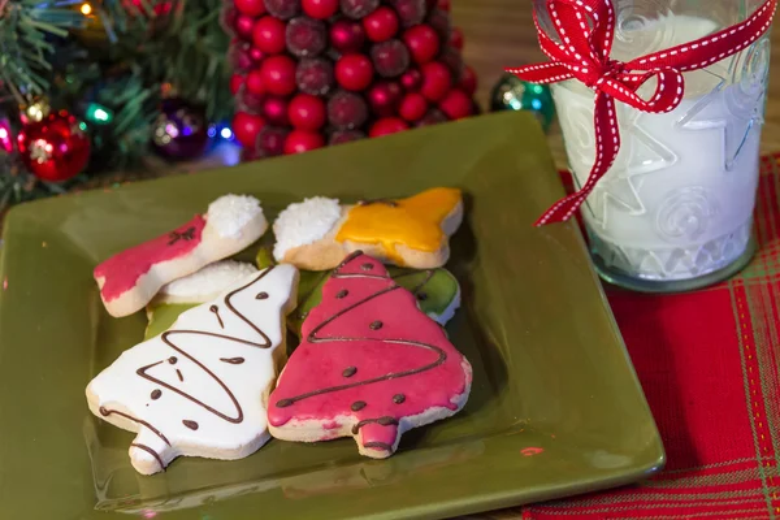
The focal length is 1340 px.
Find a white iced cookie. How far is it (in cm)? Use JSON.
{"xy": [203, 377], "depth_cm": 54.2}
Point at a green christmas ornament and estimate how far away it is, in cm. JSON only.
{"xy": [523, 99], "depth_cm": 71.3}
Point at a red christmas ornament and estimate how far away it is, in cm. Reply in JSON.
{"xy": [55, 147], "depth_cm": 66.5}
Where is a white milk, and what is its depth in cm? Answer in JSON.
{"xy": [672, 161], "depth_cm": 54.2}
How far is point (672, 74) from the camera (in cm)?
49.5
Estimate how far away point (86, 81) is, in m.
0.715
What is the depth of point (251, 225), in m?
0.608
